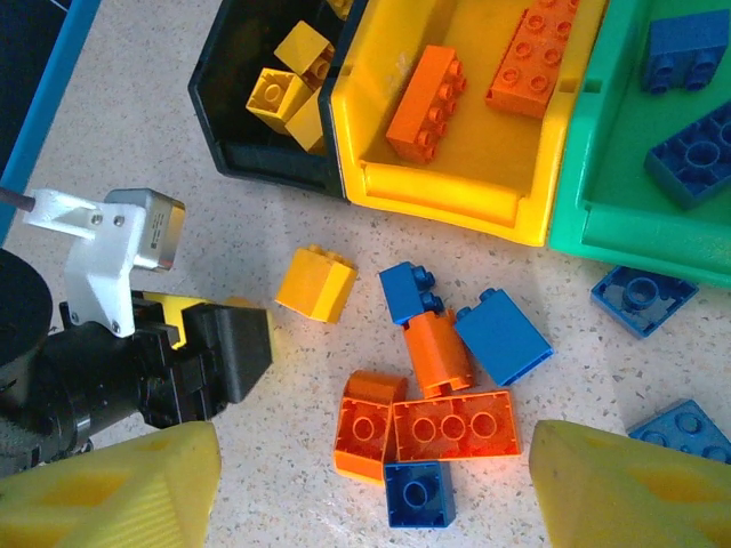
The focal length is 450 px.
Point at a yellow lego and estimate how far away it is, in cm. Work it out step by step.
Position in the image: (318, 282)
Edges: (304, 315), (331, 252)
Span in pixels = √((331 − 304)² + (315 − 252)²) = 69 px
Physical span ≈ 4.3 cm
Depth = focal length × physical span / span in pixels = 450 × 4.3 / 69 = 28.0 cm
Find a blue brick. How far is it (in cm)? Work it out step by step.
Position in the image: (496, 331)
Edges: (478, 306), (528, 371)
Span in pixels = √((528 − 478)² + (371 − 306)²) = 82 px
Physical span ≈ 4.0 cm
Depth = focal length × physical span / span in pixels = 450 × 4.0 / 82 = 22.0 cm
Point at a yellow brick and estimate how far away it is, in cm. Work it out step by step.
Position in the image: (280, 91)
Edges: (262, 120), (293, 73)
Span in pixels = √((293 − 262)² + (120 − 73)²) = 56 px
Physical span ≈ 3.9 cm
Depth = focal length × physical span / span in pixels = 450 × 3.9 / 56 = 31.3 cm
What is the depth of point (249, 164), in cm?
32.0
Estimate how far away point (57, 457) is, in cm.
20.2
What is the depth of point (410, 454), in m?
0.240
